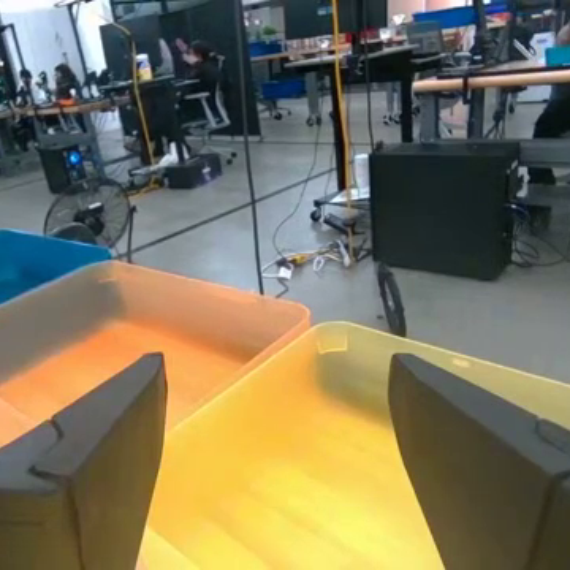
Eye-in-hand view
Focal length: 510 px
Along where the gripper points, the separation between its tips and the yellow tray at <285, 493> is 5.5 inches.
Horizontally, the yellow tray at <285, 493> is offset from the gripper to the right.
